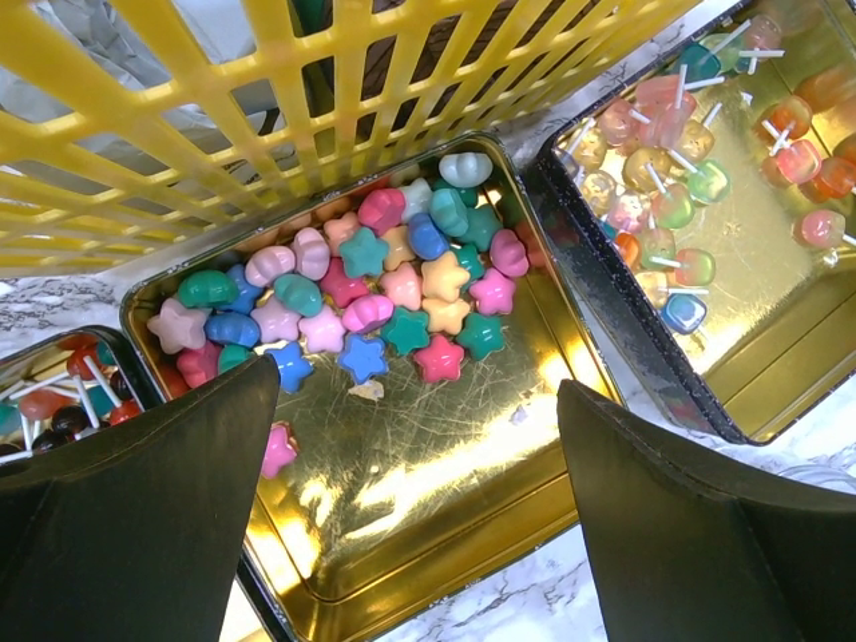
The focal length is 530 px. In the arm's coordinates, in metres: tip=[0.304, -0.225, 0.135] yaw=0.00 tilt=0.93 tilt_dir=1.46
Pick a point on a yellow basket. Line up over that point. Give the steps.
Yellow basket: pixel (58, 230)
Spot straight below the gripper: (384, 375)
Gap right in the image ≈ -0.098 m
Gap up in the image ≈ 0.046 m
Image right, in the arm's axes = (cos(yaw), sin(yaw)) = (cos(0.00), sin(0.00)) = (1.000, 0.000)
Image up, in the arm's axes = (-sin(yaw), cos(yaw)) = (0.000, 1.000)
Move = gap right × image right + gap up × image up = -0.098 × (1.000, 0.000) + 0.046 × (0.000, 1.000) = (-0.098, 0.046) m
Goal = tip + move = (0.304, -0.225) + (-0.098, 0.046) = (0.206, -0.179) m
Length of the move = √((-0.098)² + 0.046²) = 0.108 m
Lined up before the move (within 0.02 m)? 0.108 ≥ 0.02, so no
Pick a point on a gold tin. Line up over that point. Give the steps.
Gold tin: pixel (417, 488)
Spot straight below the gripper: (384, 375)
Gap right in the image ≈ 0.017 m
Gap up in the image ≈ -0.057 m
Image right, in the arm's axes = (cos(yaw), sin(yaw)) = (cos(0.00), sin(0.00)) = (1.000, 0.000)
Image up, in the arm's axes = (-sin(yaw), cos(yaw)) = (0.000, 1.000)
Move = gap right × image right + gap up × image up = 0.017 × (1.000, 0.000) + (-0.057) × (0.000, 1.000) = (0.017, -0.057) m
Goal = tip + move = (0.304, -0.225) + (0.017, -0.057) = (0.321, -0.282) m
Length of the move = √(0.017² + (-0.057)²) = 0.059 m
Lined up before the move (within 0.02 m)? 0.059 ≥ 0.02, so no
